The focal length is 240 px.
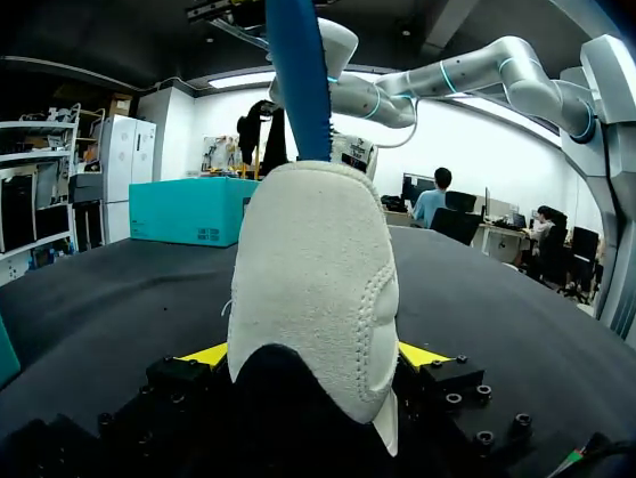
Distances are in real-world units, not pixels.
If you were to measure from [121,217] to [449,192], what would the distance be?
11.626 ft

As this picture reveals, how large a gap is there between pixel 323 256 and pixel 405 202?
9.742 ft

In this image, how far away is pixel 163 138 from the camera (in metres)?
2.723

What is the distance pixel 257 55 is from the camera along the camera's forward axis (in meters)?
2.574

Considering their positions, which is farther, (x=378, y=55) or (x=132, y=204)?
(x=378, y=55)

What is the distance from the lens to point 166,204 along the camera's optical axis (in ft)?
1.473

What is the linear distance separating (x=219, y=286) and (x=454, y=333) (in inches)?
10.41

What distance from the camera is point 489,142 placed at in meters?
2.788

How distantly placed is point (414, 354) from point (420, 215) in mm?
2465

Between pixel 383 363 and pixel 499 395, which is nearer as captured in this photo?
pixel 383 363

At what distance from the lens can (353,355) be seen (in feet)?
0.197

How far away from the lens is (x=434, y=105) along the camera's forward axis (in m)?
2.829

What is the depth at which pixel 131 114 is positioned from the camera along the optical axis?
104.78 inches

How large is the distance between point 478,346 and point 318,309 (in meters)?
0.193

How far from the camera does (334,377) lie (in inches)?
2.29

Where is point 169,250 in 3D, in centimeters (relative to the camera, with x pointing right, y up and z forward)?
(-29.2, -1.9, 40.8)

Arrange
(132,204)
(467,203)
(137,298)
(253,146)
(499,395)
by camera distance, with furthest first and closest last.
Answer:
1. (253,146)
2. (467,203)
3. (132,204)
4. (137,298)
5. (499,395)

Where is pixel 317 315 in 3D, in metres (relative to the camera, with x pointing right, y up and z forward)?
(0.000, -0.020, 0.062)

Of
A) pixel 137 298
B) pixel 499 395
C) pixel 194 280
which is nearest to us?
pixel 499 395

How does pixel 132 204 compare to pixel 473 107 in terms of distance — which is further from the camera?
pixel 473 107

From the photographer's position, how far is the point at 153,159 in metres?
2.741

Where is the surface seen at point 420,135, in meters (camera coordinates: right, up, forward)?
(1.411, 1.461, 2.922)

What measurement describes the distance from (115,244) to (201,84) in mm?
3859
